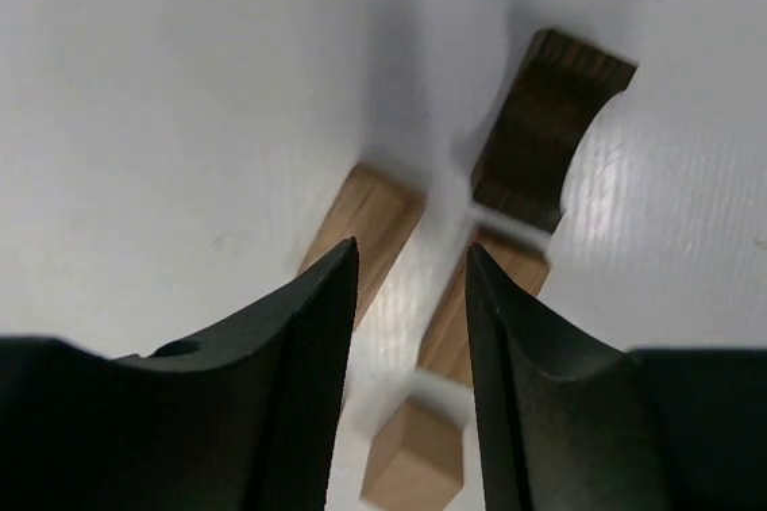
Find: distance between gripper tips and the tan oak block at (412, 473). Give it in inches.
4

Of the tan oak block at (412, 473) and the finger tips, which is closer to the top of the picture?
the finger tips

